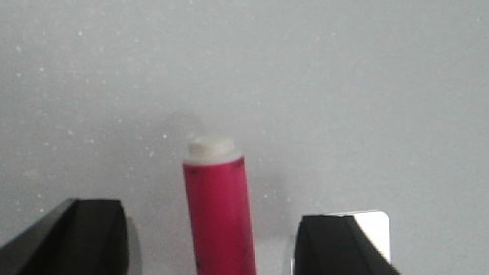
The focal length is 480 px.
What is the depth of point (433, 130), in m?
0.136
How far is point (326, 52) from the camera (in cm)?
12.9
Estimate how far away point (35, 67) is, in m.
0.118
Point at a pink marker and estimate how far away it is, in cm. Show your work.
Location: (213, 165)
Edge pixels: (198, 269), (254, 262)
Size in the image = sqrt((254 - 198)**2 + (269 - 262)**2) = 56 px
Actual size ~ 1.4 cm
Depth = focal length * actual size / size in the image = 480 * 1.4 / 56 = 12.0 cm
